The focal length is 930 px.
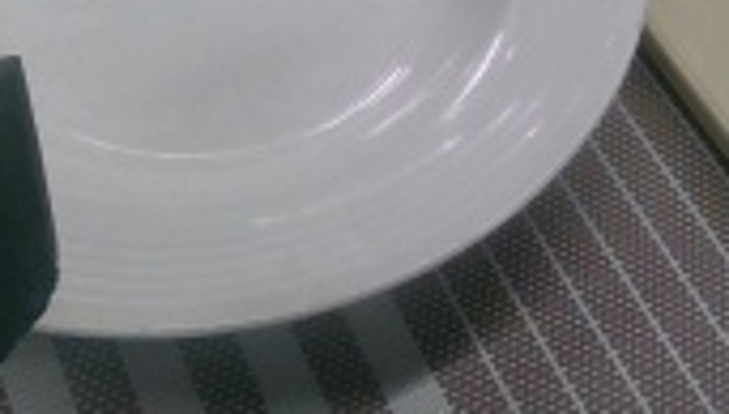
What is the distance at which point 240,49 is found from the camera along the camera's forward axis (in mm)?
227

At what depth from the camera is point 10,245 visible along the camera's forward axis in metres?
0.08

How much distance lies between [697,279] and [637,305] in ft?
0.05

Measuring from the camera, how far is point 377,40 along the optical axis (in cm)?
22.7

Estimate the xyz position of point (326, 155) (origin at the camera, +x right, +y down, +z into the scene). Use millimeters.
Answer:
(-8, -12, 209)

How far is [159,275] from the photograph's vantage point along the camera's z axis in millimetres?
175

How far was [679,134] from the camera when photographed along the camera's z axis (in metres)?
0.23

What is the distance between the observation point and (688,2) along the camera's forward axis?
243 mm

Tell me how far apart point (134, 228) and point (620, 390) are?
0.11 metres

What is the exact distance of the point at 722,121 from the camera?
0.22 metres

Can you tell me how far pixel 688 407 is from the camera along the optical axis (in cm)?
19.5

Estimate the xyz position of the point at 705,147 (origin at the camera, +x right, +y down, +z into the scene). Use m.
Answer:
(0.086, -0.015, 0.226)

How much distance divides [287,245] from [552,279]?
64 mm

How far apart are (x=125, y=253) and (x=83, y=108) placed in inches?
2.14

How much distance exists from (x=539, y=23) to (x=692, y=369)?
8.4 centimetres

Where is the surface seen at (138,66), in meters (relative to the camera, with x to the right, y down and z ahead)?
(-0.053, -0.034, 0.224)

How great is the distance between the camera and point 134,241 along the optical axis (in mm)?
181
